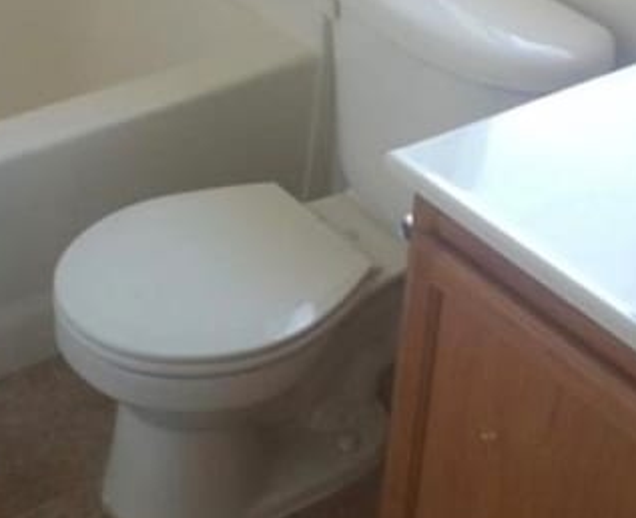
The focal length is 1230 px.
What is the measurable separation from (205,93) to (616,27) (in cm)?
69

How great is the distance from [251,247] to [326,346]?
17cm

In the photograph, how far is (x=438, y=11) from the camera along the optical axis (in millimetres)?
1526

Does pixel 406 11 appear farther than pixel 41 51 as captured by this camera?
No

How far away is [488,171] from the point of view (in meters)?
1.10

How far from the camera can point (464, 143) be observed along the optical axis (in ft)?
3.77

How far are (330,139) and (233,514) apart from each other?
70 cm

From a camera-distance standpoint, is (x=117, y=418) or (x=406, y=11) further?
(x=117, y=418)

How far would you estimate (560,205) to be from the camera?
1.06 meters

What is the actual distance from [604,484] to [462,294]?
20 centimetres

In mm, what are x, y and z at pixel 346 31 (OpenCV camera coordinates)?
(38, -312, 1683)

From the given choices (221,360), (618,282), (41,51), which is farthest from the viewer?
(41,51)

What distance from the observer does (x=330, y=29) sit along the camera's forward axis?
200cm

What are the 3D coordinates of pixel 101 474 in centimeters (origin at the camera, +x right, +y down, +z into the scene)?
(-34, 34, 191)

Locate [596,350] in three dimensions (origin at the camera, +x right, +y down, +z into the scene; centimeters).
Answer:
(23, 7, 103)

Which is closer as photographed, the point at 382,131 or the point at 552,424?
the point at 552,424

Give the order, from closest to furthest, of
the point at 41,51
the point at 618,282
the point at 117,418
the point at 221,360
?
the point at 618,282 → the point at 221,360 → the point at 117,418 → the point at 41,51

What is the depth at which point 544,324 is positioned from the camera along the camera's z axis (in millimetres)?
1062

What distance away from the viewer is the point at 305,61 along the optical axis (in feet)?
6.69

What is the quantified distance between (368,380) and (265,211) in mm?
341

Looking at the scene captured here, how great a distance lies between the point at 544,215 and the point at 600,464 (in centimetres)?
22

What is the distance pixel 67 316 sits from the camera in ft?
5.13

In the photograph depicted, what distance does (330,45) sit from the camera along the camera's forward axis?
6.66 feet
